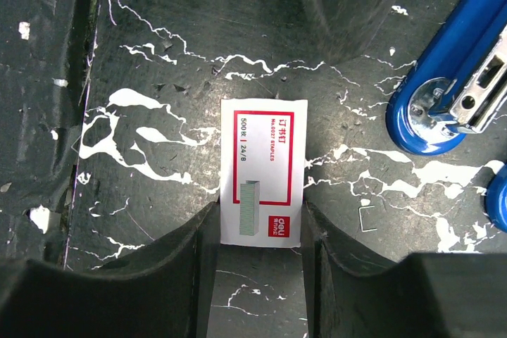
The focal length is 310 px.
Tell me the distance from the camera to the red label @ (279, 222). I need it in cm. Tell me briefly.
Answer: About 14.3 centimetres from the camera.
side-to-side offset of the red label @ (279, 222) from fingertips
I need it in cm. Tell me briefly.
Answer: Roughly 0.9 centimetres to the right for the red label @ (279, 222).
